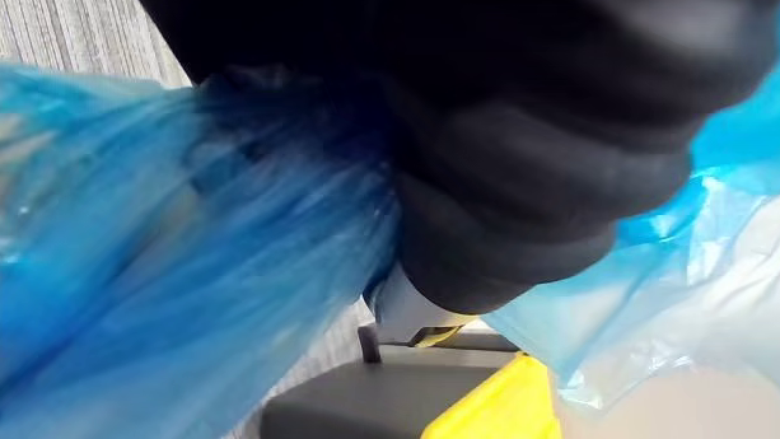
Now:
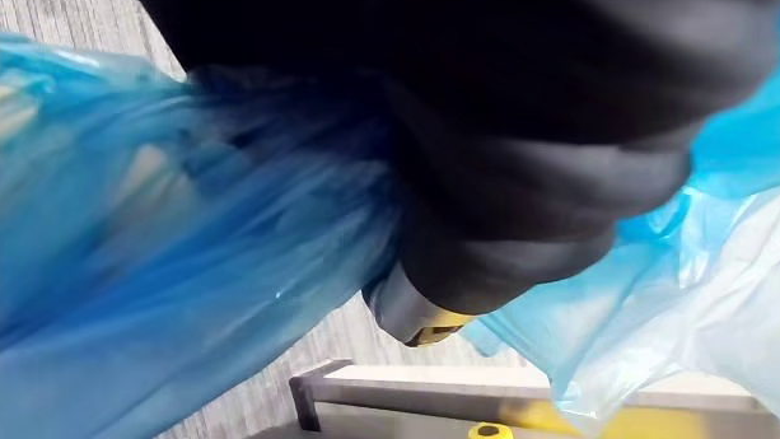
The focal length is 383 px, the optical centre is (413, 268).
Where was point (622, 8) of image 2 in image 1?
on the gripper
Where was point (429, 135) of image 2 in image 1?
on the gripper
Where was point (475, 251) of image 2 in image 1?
on the gripper
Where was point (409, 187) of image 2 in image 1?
on the gripper
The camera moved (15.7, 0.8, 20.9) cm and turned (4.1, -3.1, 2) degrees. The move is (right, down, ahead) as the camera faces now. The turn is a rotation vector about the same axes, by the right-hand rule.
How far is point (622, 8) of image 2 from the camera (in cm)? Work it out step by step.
Match in image 1: it moves with the camera, so can't triangulate
Depth ≈ 4.1 cm
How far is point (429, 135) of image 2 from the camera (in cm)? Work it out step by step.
Match in image 1: it moves with the camera, so can't triangulate
Depth ≈ 6.6 cm
